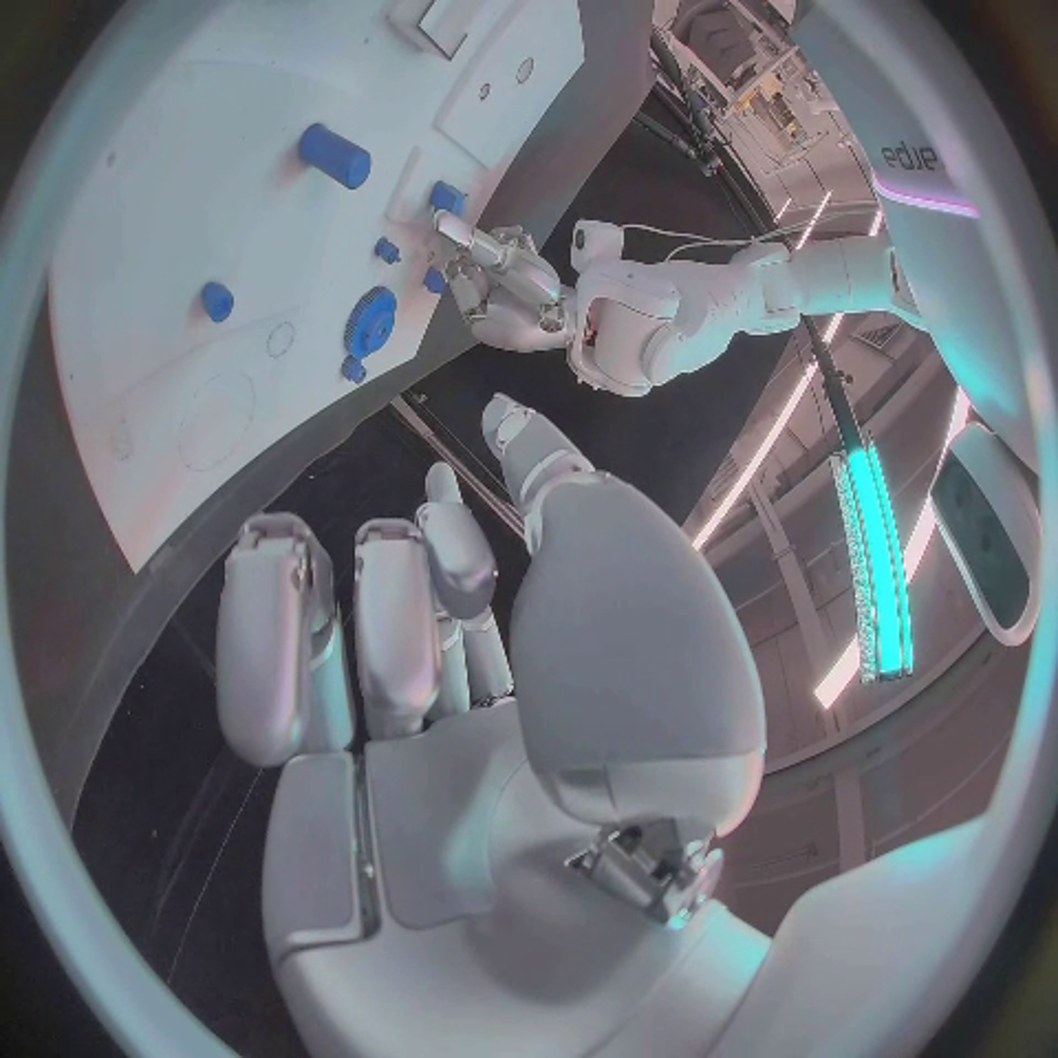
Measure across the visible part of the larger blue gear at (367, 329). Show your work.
Real span ≈ 5.7 cm
Edges: (355, 355), (388, 290)
Span in pixels = √((388 − 355)² + (355 − 290)²) = 73 px
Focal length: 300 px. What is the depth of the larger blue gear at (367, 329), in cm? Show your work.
Distance = focal length × real span ÷ span in pixels = 300 × 5.7 ÷ 73 = 23.4 cm
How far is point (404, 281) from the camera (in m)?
0.254
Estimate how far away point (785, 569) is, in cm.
172.7
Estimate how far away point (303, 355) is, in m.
0.186
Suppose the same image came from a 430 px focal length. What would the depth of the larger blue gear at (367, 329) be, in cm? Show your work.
Distance = focal length × real span ÷ span in pixels = 430 × 5.7 ÷ 73 = 33.6 cm
